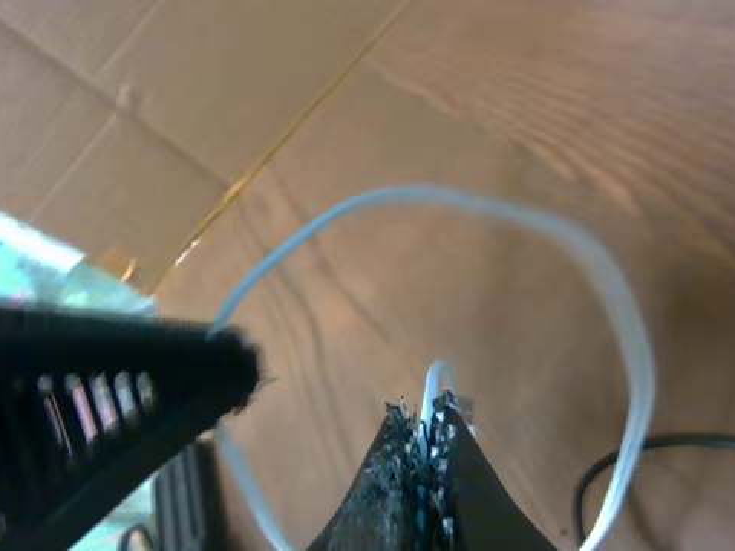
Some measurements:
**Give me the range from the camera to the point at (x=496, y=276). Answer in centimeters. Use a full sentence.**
The camera sees the point at (x=496, y=276) at a depth of 34.3 centimeters.

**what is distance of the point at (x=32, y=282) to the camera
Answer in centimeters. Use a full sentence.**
In camera coordinates, the point at (x=32, y=282) has a depth of 69.6 centimeters.

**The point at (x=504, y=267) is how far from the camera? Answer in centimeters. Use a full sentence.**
Along the camera's viewing axis, the point at (x=504, y=267) is 34.3 centimeters out.

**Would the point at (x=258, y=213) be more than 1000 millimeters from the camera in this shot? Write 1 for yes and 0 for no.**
0

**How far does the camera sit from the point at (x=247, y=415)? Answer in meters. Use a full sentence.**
The distance between the lens and the point at (x=247, y=415) is 0.458 meters.

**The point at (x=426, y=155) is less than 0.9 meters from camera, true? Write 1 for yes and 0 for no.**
1

